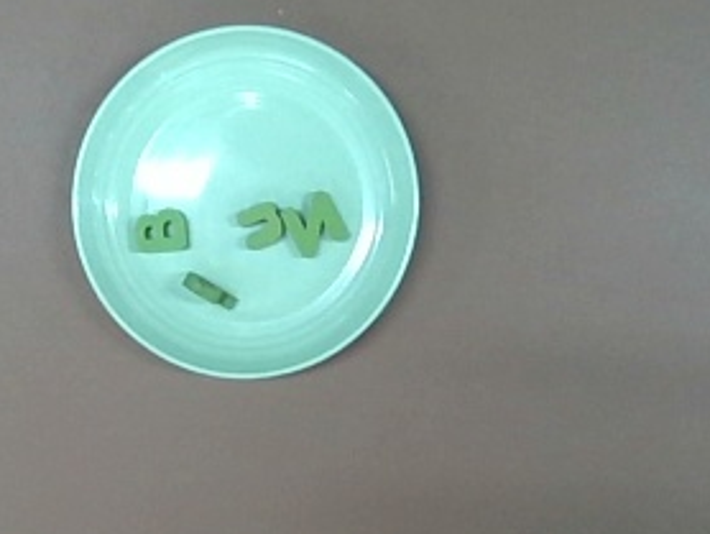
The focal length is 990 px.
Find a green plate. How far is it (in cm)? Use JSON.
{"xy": [246, 187], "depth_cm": 58.8}
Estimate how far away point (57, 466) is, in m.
0.63
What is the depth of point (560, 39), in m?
0.57
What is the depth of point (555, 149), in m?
0.58
